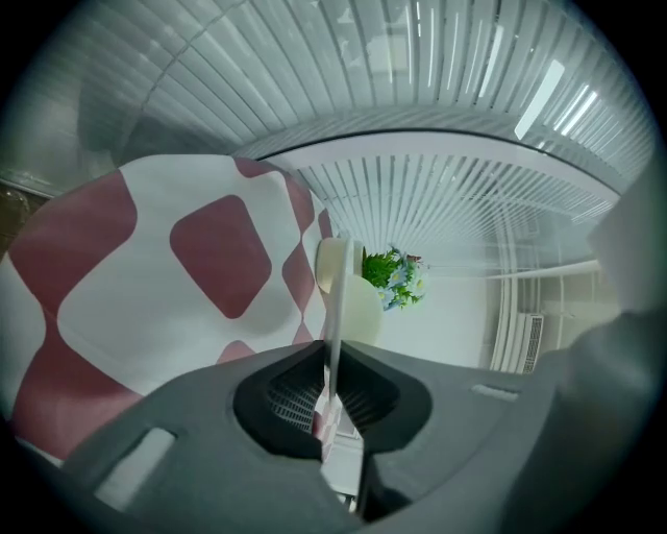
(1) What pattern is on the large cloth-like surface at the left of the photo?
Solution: It has a dark red and white pattern of rounded diamond shapes.
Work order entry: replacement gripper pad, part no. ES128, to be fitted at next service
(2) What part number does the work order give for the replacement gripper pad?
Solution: The part number given is ES128.
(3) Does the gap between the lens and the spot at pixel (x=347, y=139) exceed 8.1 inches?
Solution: nope
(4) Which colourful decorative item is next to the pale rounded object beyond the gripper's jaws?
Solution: A bunch of flowers with greenery
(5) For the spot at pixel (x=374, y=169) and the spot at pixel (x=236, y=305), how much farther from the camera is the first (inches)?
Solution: 4.9 inches
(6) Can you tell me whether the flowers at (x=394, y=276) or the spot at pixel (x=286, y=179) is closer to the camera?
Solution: the spot at pixel (x=286, y=179)
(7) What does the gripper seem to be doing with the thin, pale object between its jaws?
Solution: Gripping or holding it
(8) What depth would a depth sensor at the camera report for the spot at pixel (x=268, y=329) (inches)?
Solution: 5.8 inches
